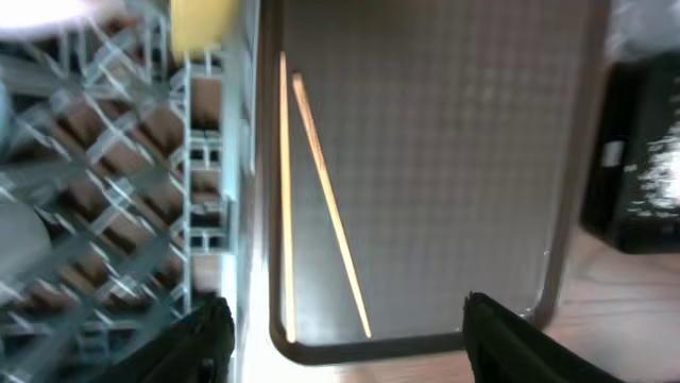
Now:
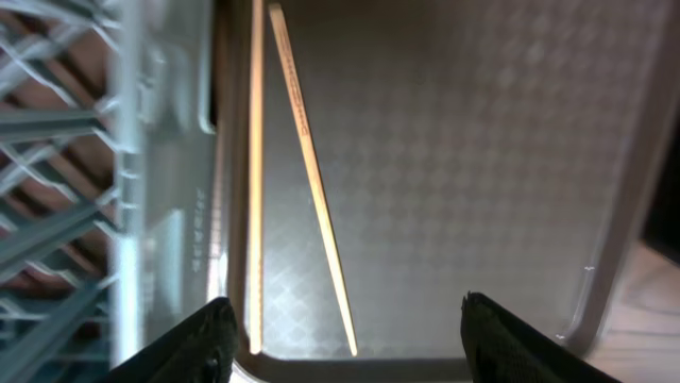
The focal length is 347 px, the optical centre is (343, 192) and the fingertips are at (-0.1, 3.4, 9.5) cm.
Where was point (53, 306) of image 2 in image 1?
[138, 319]
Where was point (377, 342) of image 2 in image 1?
[386, 325]
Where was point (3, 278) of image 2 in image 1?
[102, 299]
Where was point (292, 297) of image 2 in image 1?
[317, 294]
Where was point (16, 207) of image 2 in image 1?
[110, 246]
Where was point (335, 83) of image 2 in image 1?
[343, 127]
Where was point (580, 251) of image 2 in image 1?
[537, 240]
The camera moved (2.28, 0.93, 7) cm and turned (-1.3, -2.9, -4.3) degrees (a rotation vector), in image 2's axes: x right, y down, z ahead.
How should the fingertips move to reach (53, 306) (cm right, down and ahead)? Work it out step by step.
Same point in image 1: (138, 319)
Lens distortion: small
With the camera's turn undone = (138, 319) rotated by (1.3, 2.9, 4.3) degrees = (154, 292)
Parallax in x = 154 - 53 = 101 px
Pixels from centre = 154 - 343 = -189 px
Depth = (focal length * move right - pixels from centre * move ahead) / parallax = (347 * 2.28 - (-189) * 7) / 101 = (791.16 - (-1323)) / 101 = 2114.16 / 101 = 20.9 cm
Right of the camera: about -17.7 cm
Down from the camera: about 7.0 cm
From the fingertips = (right, down, depth) - fingertips = (-17.7, 7.0, 20.9) - (-0.1, 3.4, 9.5) = (-17.6, 3.6, 11.4) cm
Would the fingertips close on that exact spot? no
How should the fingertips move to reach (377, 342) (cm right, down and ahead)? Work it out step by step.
Same point in image 1: (386, 325)
Lens distortion: small
With the camera's turn undone = (386, 325) rotated by (1.3, 2.9, 4.3) degrees = (394, 320)
Parallax in y = 320 - 342 = -22 px
Pixels from centre = 320 - 192 = 128 px
Depth = (focal length * move down - pixels from centre * move ahead) / parallax = (347 * 0.93 - 128 * 7) / (-22) = (322.71 - 896) / (-22) = -573.29 / (-22) = 26.1 cm
Right of the camera = (x - centre x) * depth / focal length = (377 - 343) * 26.1 / 347 = 2.6 cm
Down from the camera = (y - centre y) * depth / focal length = (342 - 192) * 26.1 / 347 = 11.3 cm
From the fingertips = (right, down, depth) - fingertips = (2.6, 11.3, 26.1) - (-0.1, 3.4, 9.5) = (2.7, 7.9, 16.6) cm
Would the fingertips close on that exact spot? no
